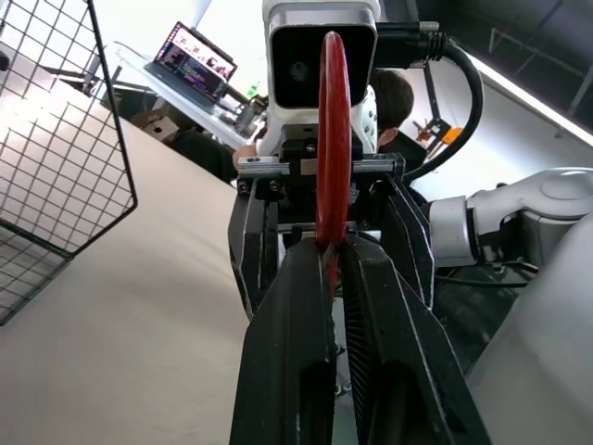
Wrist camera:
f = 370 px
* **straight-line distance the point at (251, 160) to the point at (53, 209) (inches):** 11.1
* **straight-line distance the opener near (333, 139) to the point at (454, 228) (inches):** 11.7
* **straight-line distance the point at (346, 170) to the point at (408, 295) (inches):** 1.2
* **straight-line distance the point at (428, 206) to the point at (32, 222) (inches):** 14.7
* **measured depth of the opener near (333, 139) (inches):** 3.2
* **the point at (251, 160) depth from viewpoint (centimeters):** 16.7
